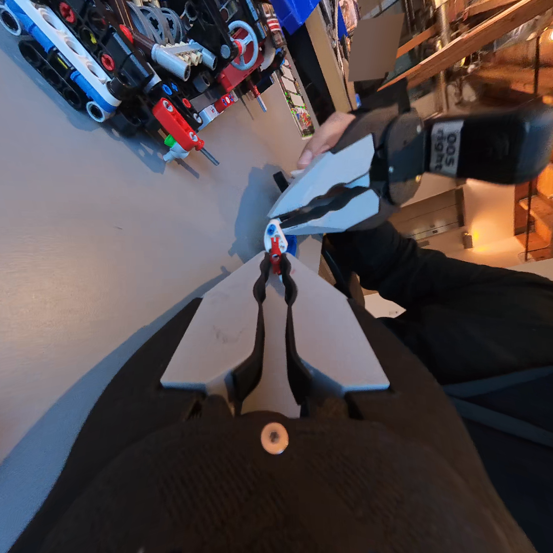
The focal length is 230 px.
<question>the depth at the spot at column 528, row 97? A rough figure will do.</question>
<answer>376 centimetres</answer>
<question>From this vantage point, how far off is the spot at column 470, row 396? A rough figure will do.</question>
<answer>25 centimetres</answer>
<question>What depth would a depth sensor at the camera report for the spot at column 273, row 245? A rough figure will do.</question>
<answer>15 centimetres</answer>
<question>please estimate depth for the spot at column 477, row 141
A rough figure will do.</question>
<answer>17 centimetres</answer>
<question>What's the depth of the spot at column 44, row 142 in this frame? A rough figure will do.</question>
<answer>9 centimetres</answer>
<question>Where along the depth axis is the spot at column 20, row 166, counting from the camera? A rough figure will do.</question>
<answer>8 centimetres</answer>
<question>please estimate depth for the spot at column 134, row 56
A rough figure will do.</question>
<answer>9 centimetres</answer>
